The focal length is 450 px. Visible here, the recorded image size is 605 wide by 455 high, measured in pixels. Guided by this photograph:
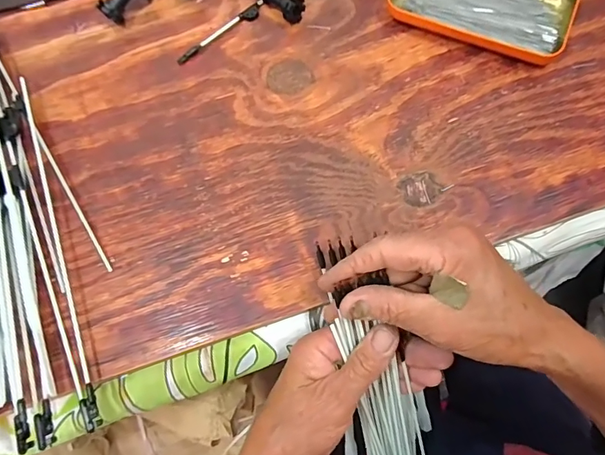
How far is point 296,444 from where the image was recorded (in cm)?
26.1

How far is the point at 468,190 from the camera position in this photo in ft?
1.068

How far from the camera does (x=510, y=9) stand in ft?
1.168

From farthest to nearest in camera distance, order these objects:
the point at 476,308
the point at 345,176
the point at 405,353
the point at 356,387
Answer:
1. the point at 345,176
2. the point at 405,353
3. the point at 356,387
4. the point at 476,308

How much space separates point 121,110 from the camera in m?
0.378

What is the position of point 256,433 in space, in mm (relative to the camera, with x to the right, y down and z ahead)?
(-27, 128, 278)

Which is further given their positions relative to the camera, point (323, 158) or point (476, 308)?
point (323, 158)

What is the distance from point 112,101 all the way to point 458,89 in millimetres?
276

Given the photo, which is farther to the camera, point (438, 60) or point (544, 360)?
point (438, 60)

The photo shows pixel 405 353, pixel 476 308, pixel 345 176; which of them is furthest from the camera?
pixel 345 176

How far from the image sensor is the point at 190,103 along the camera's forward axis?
1.224 feet

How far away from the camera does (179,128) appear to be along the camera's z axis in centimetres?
36.8

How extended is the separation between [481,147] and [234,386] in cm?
37.9

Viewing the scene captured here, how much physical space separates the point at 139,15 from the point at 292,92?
15.0 cm

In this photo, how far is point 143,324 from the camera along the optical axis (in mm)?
329

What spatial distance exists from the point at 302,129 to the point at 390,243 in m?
0.141

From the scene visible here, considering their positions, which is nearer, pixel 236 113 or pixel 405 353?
pixel 405 353

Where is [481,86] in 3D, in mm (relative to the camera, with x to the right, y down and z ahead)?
(145, -113, 348)

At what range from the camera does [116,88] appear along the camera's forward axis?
38.6 centimetres

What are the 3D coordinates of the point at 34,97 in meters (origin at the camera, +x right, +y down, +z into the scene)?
(-0.206, -0.101, 0.386)

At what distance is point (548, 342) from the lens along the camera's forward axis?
0.778ft

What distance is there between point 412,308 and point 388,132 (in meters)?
0.154

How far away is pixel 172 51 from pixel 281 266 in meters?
0.202
